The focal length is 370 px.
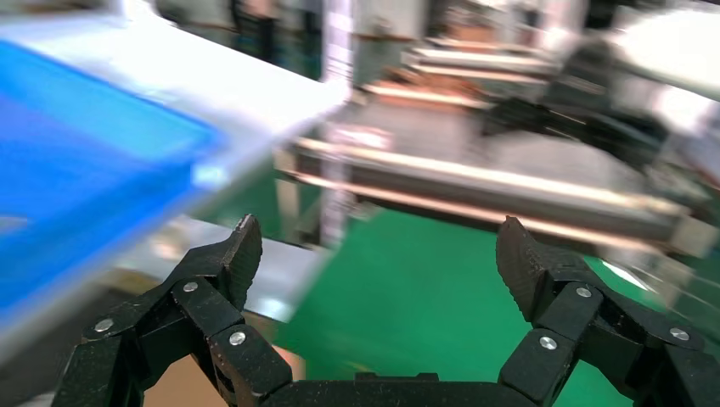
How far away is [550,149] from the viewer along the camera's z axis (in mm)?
1168

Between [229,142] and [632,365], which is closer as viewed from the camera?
[632,365]

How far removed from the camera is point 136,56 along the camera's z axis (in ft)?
2.235

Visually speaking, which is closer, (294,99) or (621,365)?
(621,365)

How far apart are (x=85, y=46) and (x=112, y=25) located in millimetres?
104

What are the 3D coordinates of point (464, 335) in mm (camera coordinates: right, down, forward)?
(161, 198, 571)

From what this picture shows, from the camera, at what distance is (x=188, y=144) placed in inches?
13.44

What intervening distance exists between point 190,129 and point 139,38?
55.0cm

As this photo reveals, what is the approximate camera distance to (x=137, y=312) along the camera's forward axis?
9.7 cm

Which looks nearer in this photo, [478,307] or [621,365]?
[621,365]

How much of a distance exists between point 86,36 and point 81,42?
2.9 centimetres

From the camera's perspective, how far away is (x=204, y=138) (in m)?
0.335

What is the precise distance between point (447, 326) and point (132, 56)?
0.733 meters

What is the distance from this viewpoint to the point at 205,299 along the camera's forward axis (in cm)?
10.0

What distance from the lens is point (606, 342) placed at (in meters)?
0.098

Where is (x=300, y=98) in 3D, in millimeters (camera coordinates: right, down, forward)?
(-111, -199, 673)

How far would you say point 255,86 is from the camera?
687 millimetres
